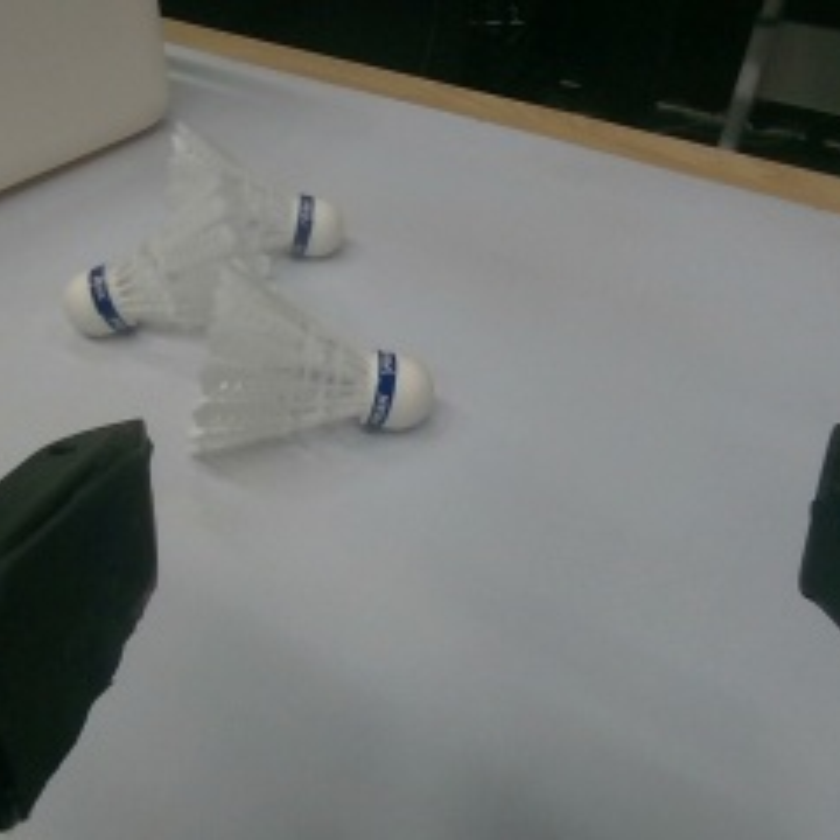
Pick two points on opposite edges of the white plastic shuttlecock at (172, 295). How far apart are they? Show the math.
Physical size ≈ 3.6 cm
Endpoints: (141, 245), (193, 328)
Size in the image = sqrt((193 - 141)^2 + (328 - 245)^2) = 98 px
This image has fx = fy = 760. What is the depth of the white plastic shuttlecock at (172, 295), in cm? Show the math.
Depth = focal length * physical size / size in the image = 760 * 3.6 / 98 = 27.9 cm
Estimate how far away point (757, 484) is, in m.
0.259
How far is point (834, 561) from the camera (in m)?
0.084
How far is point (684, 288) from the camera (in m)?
0.344
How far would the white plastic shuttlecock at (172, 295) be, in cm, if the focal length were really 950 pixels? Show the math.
Depth = focal length * physical size / size in the image = 950 * 3.6 / 98 = 34.9 cm
